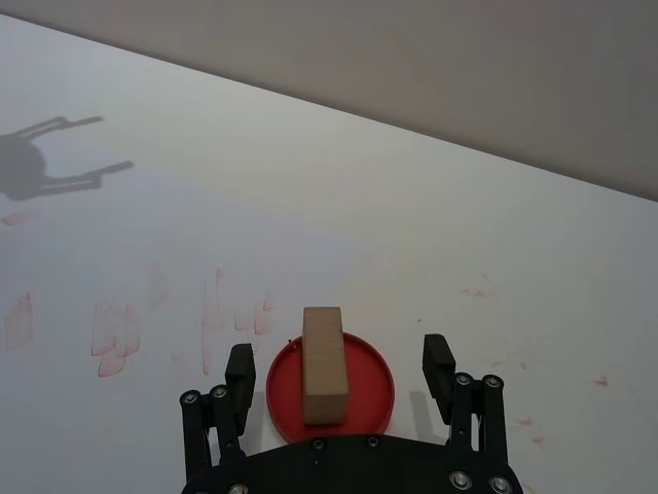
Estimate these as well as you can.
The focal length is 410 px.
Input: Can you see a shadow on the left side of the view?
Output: Yes, there is a grey shadow with two prongs at the left.
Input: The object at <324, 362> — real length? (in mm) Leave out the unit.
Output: 54
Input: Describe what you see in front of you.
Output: A wooden block rests on a round red dish, between the two black fingers of my gripper. They are over a white surface marked with reddish smudges, with a plain greyish area beyond its far edge.
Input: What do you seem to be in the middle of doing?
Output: Picking up or placing a wooden block.
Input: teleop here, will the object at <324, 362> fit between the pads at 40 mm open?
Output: yep
